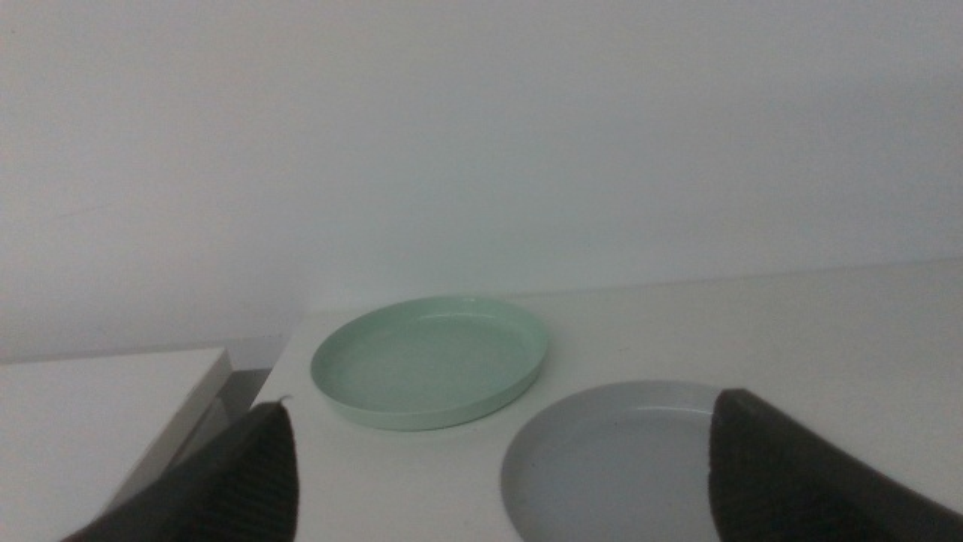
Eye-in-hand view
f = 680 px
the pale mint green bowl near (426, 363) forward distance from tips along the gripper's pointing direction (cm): 38.9
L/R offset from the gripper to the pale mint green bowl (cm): left 4.9
